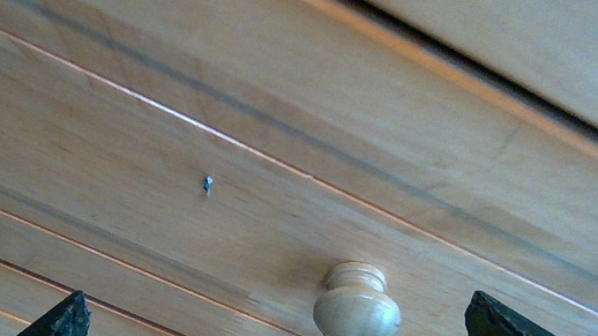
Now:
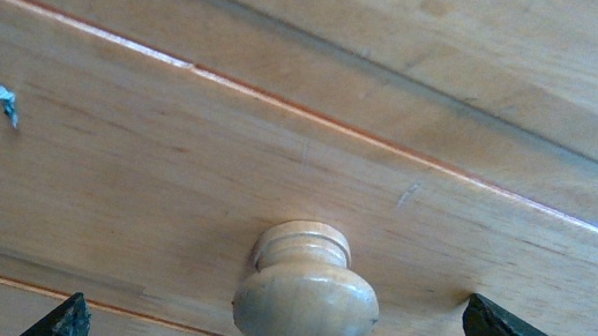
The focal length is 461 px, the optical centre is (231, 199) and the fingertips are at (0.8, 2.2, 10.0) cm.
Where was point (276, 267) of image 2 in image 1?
[343, 287]
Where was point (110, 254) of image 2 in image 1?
[235, 269]
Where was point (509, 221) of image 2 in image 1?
[485, 276]
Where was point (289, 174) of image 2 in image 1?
[355, 236]
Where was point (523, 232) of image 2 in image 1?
[494, 284]
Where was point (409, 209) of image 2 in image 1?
[424, 262]
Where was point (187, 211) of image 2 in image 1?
[291, 250]
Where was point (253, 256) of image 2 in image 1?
[325, 280]
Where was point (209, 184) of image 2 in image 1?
[307, 235]
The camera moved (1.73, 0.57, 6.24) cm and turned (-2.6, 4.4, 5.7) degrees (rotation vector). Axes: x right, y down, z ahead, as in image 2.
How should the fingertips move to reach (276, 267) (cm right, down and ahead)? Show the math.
Match in image 1: (343, 287)
Lens distortion: small
Corrected for the turn = (343, 287) rotated by (2.6, -4.4, -5.7) degrees = (312, 255)
Disparity in x = 312 − 276 = 36 px
Pixels from centre = 312 − 231 = 81 px
Depth = (focal length × move right − pixels from centre × move ahead) / disparity = (461 × 1.73 − 81 × 6.24) / 36 = (797.53 − 505.44) / 36 = 292.09 / 36 = 8.1 cm
Right of the camera = (x − centre x) × depth / focal length = (276 − 231) × 8.1 / 461 = 0.8 cm
Down from the camera = (y − centre y) × depth / focal length = (267 − 199) × 8.1 / 461 = 1.2 cm
Offset = (right, down, depth) − fingertips = (0.8, 1.2, 8.1) − (0.8, 2.2, 10.0) = (0.0, -1.0, -1.9) cm
Between the fingers? no
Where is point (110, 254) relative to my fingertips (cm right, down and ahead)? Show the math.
Match in image 1: (235, 269)
Lens distortion: small
Corrected for the turn = (235, 269) rotated by (2.6, -4.4, -5.7) degrees = (206, 249)
Disparity in x = 206 − 110 = 96 px
Pixels from centre = 206 − 231 = -25 px
Depth = (focal length × move right − pixels from centre × move ahead) / disparity = (461 × 1.73 − (-25) × 6.24) / 96 = (797.53 − (-156)) / 96 = 953.53 / 96 = 9.9 cm
Right of the camera = (x − centre x) × depth / focal length = (110 − 231) × 9.9 / 461 = -2.6 cm
Down from the camera = (y − centre y) × depth / focal length = (254 − 199) × 9.9 / 461 = 1.2 cm
Offset = (right, down, depth) − fingertips = (-2.6, 1.2, 9.9) − (0.8, 2.2, 10.0) = (-3.4, -1.0, -0.1) cm
Between the fingers? maybe
